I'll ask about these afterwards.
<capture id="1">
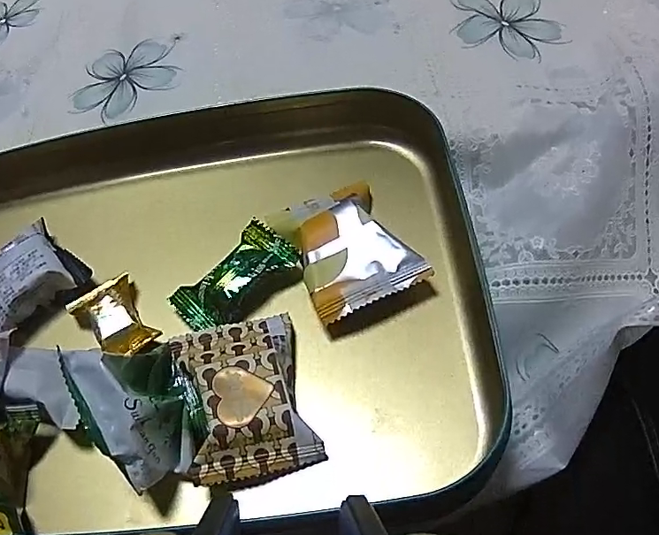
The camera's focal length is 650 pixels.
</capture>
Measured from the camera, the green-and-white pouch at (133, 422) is 234 mm away.
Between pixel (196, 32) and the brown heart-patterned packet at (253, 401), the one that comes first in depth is the brown heart-patterned packet at (253, 401).
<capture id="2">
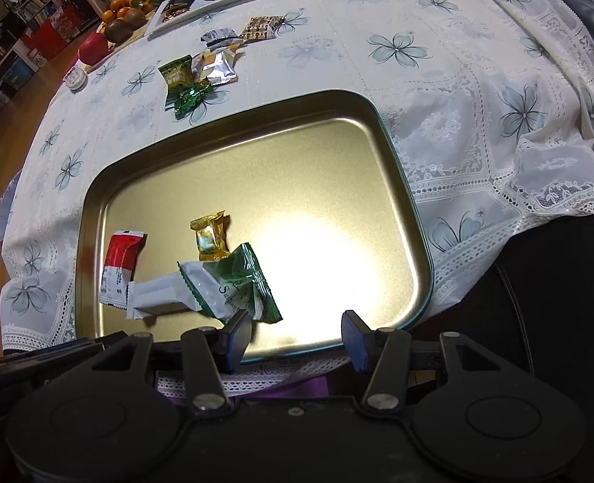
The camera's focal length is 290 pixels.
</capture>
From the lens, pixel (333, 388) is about 202 mm away.
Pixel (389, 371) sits 68 mm from the camera.
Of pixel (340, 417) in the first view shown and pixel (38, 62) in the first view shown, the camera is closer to pixel (340, 417) in the first view shown.
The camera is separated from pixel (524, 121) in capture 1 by 355 mm.
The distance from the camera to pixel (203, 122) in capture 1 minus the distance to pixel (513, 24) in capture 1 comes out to -72 mm.
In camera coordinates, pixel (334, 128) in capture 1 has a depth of 347 mm.
